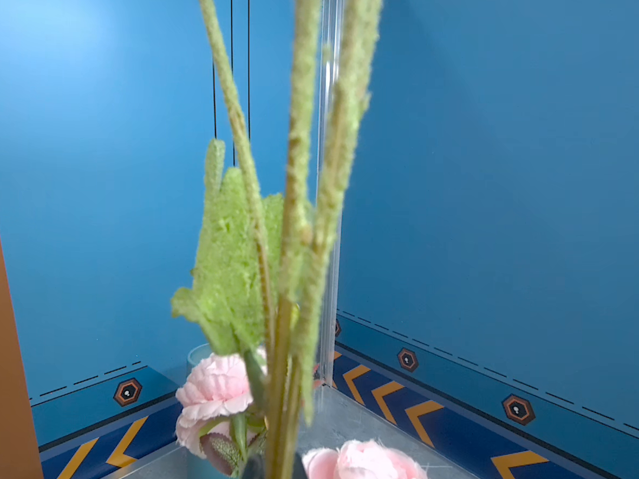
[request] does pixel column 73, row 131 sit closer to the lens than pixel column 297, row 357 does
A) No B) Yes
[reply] A
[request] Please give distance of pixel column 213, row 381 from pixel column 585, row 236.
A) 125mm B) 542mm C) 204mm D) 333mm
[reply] B
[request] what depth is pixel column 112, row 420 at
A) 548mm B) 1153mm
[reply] A
